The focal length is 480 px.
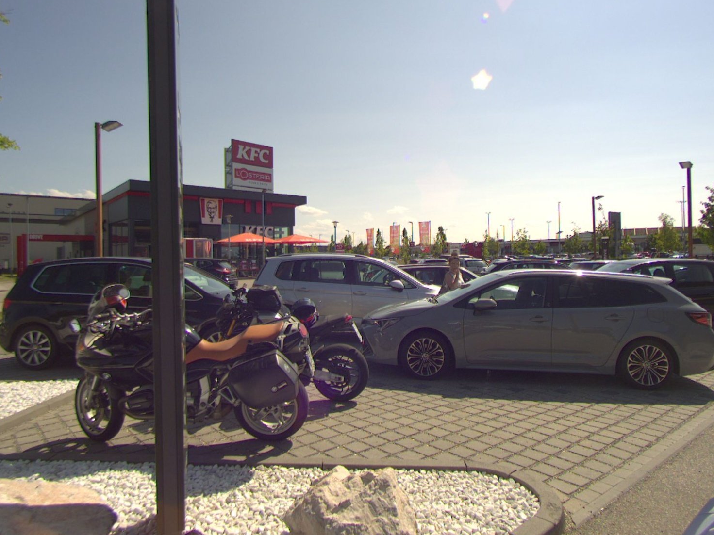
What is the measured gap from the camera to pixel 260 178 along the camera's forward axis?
7774 cm

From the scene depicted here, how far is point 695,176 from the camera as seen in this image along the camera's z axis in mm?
23495

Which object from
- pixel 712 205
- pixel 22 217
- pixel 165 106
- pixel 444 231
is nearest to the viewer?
pixel 165 106

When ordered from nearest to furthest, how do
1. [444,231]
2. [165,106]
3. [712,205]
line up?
1. [165,106]
2. [712,205]
3. [444,231]

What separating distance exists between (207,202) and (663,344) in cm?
3537

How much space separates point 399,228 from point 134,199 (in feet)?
141

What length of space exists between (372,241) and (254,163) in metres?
22.6

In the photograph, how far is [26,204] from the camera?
6027 cm

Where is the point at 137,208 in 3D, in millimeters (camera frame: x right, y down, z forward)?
(-15726, -4033, 33891)

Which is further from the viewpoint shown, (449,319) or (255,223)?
(255,223)

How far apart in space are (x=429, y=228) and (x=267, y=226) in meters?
29.1

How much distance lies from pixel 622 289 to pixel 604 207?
42986 mm

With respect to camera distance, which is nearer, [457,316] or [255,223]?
[457,316]

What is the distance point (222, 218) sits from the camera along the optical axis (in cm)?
3822

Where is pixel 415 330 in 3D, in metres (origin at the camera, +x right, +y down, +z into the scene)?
(0.80, 0.82, 6.64)

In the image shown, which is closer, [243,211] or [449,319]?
[449,319]

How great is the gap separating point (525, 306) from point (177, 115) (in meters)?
6.35

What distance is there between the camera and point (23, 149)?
122 inches

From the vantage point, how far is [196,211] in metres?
36.9

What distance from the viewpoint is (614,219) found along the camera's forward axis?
5100 cm

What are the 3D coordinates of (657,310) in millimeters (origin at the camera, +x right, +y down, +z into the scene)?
(3714, 505, 6094)

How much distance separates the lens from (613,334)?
6.07 metres

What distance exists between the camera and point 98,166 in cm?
1573
